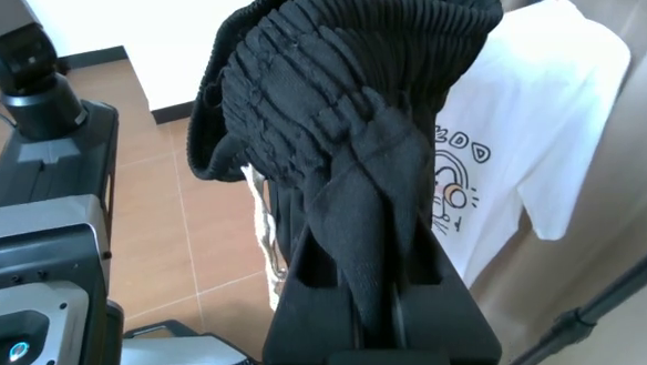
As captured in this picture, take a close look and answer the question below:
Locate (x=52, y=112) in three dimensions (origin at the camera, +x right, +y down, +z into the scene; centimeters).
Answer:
(-39.2, -10.1, 51.6)

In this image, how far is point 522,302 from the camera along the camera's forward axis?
0.87 metres

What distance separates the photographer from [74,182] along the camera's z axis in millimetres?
499

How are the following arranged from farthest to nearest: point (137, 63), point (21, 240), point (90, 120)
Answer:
1. point (137, 63)
2. point (90, 120)
3. point (21, 240)

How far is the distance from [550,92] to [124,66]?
8.528 ft

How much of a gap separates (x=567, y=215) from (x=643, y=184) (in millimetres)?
115

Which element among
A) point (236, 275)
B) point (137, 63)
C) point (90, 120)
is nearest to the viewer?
point (90, 120)

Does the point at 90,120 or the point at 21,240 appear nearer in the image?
the point at 21,240

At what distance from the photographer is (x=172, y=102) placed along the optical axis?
6.570ft

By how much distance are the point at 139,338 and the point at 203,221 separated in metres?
0.61

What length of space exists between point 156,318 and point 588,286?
128.0 centimetres

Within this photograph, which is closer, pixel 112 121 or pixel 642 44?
pixel 642 44

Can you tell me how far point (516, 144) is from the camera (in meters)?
0.53

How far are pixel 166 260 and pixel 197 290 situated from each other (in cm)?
19.5

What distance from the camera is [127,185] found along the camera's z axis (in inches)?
65.31

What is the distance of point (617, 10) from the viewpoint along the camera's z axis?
0.47 m

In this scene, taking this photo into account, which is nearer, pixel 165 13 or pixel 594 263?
pixel 594 263

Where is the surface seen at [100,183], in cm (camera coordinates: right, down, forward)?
(-31.8, 0.2, 50.7)

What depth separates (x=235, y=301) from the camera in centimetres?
129.1

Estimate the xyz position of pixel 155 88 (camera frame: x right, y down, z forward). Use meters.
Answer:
(-0.899, -0.503, 1.920)

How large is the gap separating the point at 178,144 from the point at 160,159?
0.403ft

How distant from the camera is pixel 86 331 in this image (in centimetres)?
39.1

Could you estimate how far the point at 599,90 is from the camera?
47.0 cm
